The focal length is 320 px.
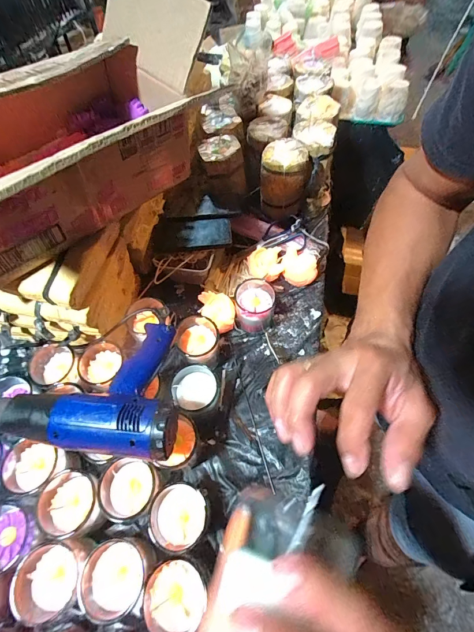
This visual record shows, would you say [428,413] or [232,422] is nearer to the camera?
[428,413]

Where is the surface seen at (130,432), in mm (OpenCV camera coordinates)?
(-127, 135, 388)

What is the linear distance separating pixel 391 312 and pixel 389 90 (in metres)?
0.93

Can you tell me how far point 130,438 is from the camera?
0.39 m

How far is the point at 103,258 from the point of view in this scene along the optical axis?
47.3 centimetres

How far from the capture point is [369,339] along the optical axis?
320mm

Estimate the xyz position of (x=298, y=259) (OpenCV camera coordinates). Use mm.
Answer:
(120, -117, 642)

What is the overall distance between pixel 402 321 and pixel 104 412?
34.9 centimetres

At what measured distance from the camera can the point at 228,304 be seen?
1.971 ft

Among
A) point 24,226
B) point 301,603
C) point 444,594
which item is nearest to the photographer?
point 301,603

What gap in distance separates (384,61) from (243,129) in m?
0.71

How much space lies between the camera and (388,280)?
1.149 feet

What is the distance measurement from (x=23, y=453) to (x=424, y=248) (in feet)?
1.87

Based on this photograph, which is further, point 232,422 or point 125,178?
point 232,422

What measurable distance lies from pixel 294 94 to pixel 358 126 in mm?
310

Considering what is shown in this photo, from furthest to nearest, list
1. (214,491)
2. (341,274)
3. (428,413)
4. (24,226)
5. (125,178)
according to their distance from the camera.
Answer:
(341,274) → (214,491) → (125,178) → (24,226) → (428,413)

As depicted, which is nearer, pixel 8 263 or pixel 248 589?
pixel 248 589

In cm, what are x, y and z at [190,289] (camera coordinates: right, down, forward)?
(-9.8, -5.9, 66.7)

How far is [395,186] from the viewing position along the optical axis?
390 mm

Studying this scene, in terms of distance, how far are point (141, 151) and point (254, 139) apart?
13.94 inches

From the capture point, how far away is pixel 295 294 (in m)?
0.66

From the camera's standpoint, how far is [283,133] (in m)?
0.68

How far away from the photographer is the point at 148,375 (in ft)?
1.49
